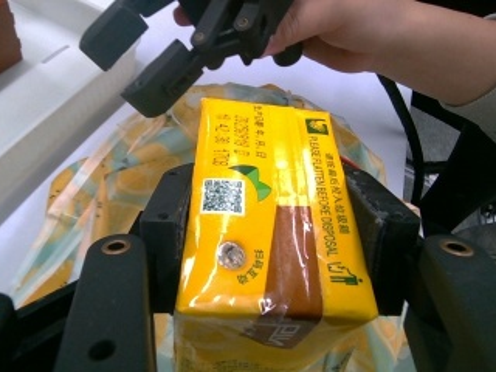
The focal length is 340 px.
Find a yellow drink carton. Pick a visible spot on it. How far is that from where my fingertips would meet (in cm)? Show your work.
Where the fingertips would meet: at (259, 205), depth ≈ 11.2 cm
Yellow drink carton: at (276, 295), depth ≈ 7.1 cm
Ahead = object depth − fingertip depth = 7.1 − 11.2 = -4.1 cm
Right of the fingertips ≈ 0.0 cm
Down from the fingertips ≈ 1.7 cm
Distance = √(ahead² + right² + down²) = √((-4.1)² + 0.0² + 1.7²) = 4.4 cm
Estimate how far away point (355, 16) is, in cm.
20.2
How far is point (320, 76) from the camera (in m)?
0.396
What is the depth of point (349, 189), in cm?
8.9
